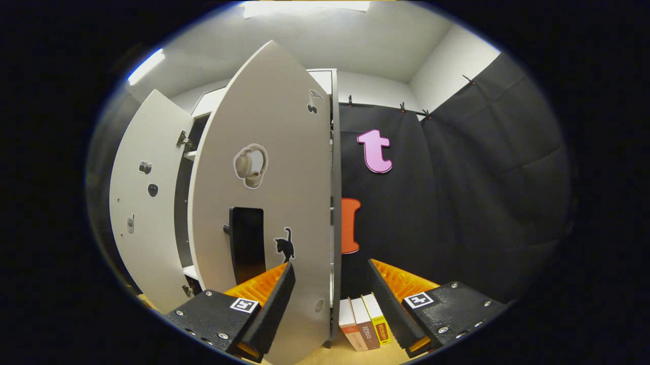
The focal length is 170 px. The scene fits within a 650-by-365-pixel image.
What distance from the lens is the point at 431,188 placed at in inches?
31.57

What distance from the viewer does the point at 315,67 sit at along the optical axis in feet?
4.89

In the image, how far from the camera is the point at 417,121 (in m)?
0.96

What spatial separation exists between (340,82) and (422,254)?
1.95m

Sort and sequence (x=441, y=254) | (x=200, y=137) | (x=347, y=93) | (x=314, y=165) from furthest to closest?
(x=347, y=93) > (x=441, y=254) > (x=200, y=137) > (x=314, y=165)

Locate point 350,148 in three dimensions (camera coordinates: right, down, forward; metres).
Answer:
(0.135, -0.236, 0.864)

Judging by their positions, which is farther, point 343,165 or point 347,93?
point 347,93

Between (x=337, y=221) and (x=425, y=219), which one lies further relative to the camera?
(x=425, y=219)

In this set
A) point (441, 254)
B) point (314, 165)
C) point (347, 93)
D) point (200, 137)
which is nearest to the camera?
point (314, 165)

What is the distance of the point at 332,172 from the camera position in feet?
1.16

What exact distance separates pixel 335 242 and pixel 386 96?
182.5 cm

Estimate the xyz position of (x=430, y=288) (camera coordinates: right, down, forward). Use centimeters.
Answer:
(7.1, 7.9, 7.1)

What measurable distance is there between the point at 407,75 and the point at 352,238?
232.1 cm

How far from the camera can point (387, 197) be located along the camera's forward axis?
814 mm

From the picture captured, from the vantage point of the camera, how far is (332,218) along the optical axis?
331 millimetres

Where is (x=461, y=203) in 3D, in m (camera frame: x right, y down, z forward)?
(0.705, 0.101, 0.618)

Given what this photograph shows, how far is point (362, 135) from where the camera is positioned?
88.0 centimetres

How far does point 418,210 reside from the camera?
782 millimetres

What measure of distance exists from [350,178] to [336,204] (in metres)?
0.53

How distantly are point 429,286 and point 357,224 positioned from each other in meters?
0.74

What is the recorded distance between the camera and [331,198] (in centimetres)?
34.2

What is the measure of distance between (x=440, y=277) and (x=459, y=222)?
1.218 feet

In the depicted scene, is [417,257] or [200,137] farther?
[417,257]
